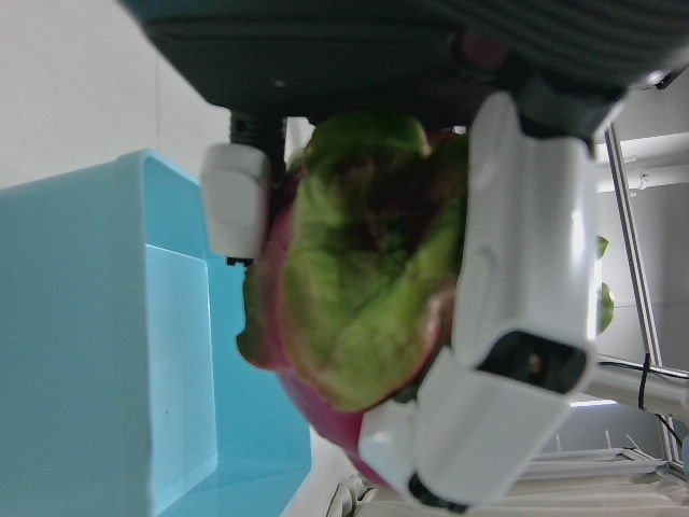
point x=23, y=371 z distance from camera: 235 mm
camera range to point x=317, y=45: 77 mm
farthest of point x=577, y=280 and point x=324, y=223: Point x=324, y=223
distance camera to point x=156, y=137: 476 mm
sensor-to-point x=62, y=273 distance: 237 mm
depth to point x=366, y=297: 93 mm
